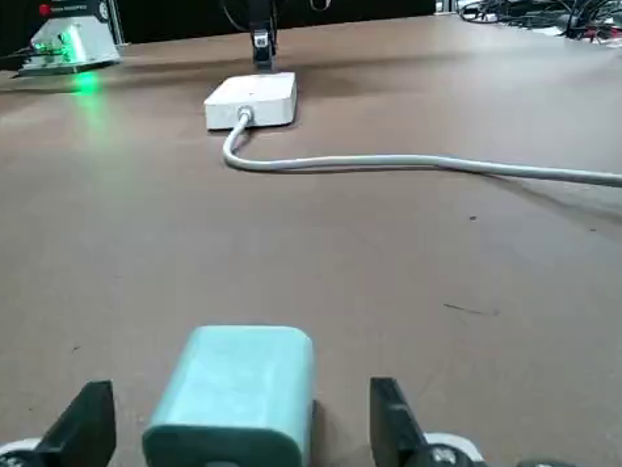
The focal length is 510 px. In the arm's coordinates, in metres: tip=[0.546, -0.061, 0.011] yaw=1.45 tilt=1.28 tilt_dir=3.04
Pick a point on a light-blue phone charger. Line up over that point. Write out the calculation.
Light-blue phone charger: pixel (227, 430)
Where the gripper would land: (244, 391)
Gap right in the picture ≈ -0.002 m
Gap up in the picture ≈ -0.027 m
Picture right, in the arm's axes = (cos(yaw), sin(yaw)) = (cos(1.45), sin(1.45)) = (0.121, 0.993)
Picture up, in the arm's axes = (-sin(yaw), cos(yaw)) = (-0.993, 0.121)
Move = gap right × picture right + gap up × picture up = -0.002 × (0.121, 0.993) + (-0.027) × (-0.993, 0.121) = (0.027, -0.005) m
New position = tip + move = (0.546, -0.061) + (0.027, -0.005) = (0.573, -0.066) m
Length of the move = √(0.027² + (-0.005)²) = 0.027 m
Lined up before moving (within 0.02 m)? 0.027 ≥ 0.02, so no
